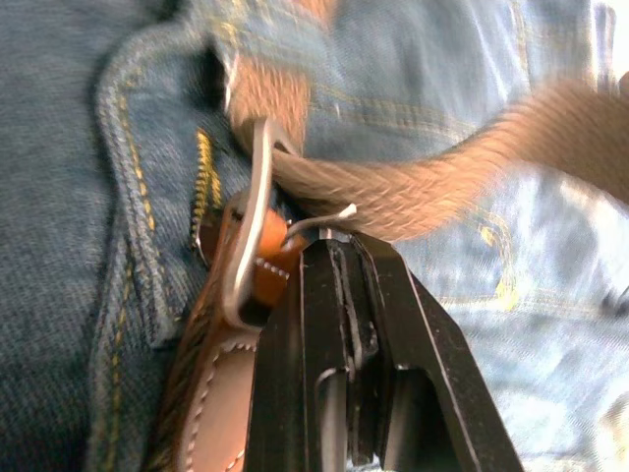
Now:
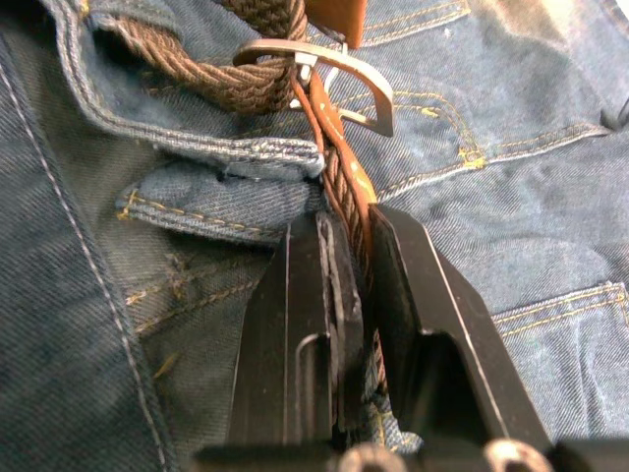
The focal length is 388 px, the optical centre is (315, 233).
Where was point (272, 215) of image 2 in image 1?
hidden
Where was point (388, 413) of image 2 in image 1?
out of view
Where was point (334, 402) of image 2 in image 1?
on the gripper
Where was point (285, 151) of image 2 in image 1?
hidden
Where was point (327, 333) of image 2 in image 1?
on the gripper
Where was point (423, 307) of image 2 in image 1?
on the gripper
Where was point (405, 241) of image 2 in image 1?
on the gripper
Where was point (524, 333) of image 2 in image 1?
out of view
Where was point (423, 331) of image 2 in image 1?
on the gripper
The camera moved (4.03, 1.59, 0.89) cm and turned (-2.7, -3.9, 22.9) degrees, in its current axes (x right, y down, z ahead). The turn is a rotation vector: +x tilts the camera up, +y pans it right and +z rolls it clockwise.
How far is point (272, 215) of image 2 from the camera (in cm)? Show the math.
Match in image 1: hidden, so can't triangulate
Depth ≈ 10.0 cm
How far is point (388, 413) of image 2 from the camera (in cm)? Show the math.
Match in image 1: out of view, so can't triangulate
Depth ≈ 7.5 cm
